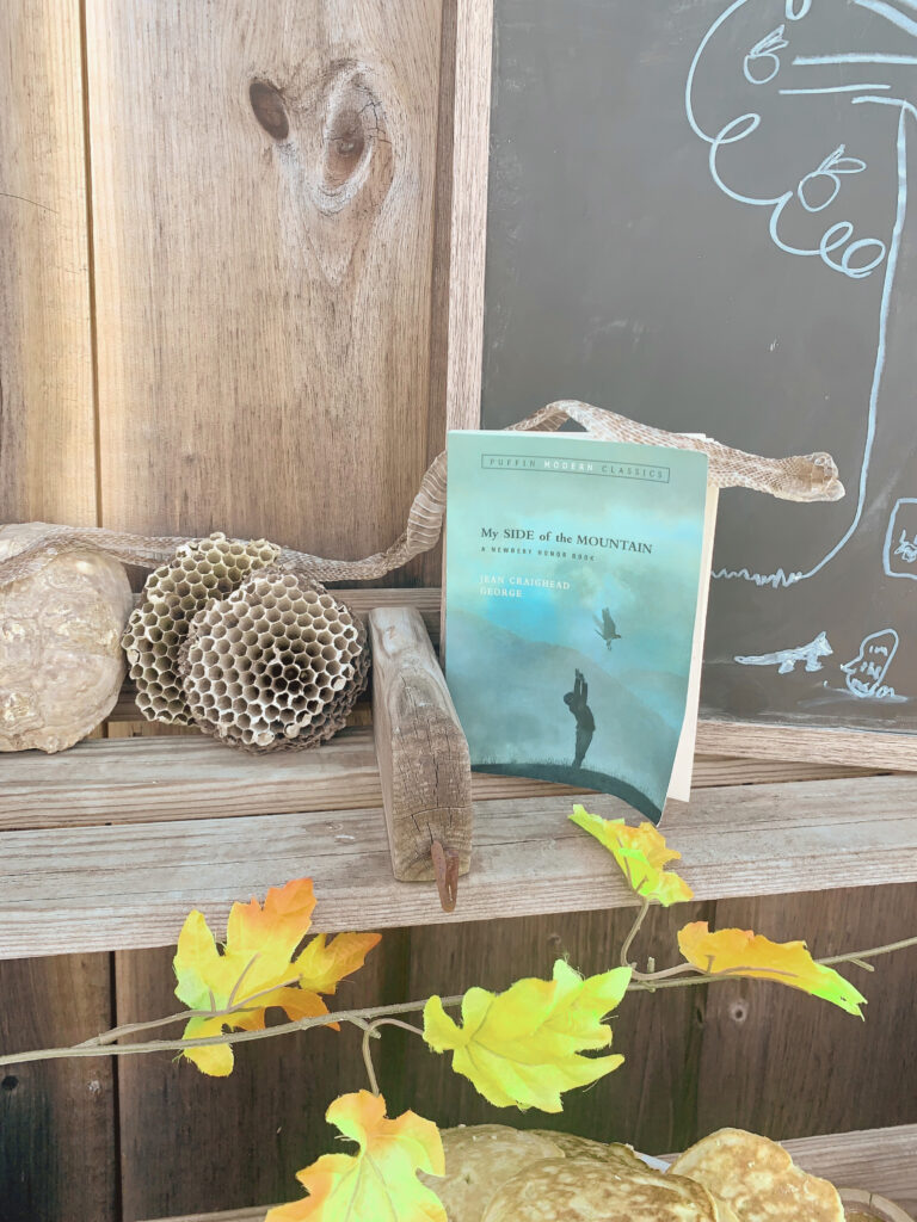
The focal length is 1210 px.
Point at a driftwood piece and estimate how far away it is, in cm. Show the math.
Position in the image: (418, 754)
Edge pixels: (397, 608), (445, 908)
Apparent size = √((445 - 397)² + (908 - 608)²) = 304 px
Actual size ≈ 15.1 cm
Distance = focal length × actual size / apparent size = 1210 × 15.1 / 304 = 60.1 cm
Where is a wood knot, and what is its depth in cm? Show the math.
Position in the image: (351, 136)
Edge pixels: (344, 207), (351, 60)
Apparent size = √((351 - 344)² + (207 - 60)²) = 147 px
Actual size ≈ 9.1 cm
Distance = focal length × actual size / apparent size = 1210 × 9.1 / 147 = 74.9 cm
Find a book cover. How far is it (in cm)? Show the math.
Position in the image: (573, 608)
Edge pixels: (559, 436), (589, 787)
Apparent size = √((589 - 559)² + (787 - 436)²) = 352 px
Actual size ≈ 19.0 cm
Distance = focal length × actual size / apparent size = 1210 × 19.0 / 352 = 65.3 cm
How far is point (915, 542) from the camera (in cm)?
71.3
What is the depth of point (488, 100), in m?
0.666
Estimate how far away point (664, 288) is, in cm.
68.6
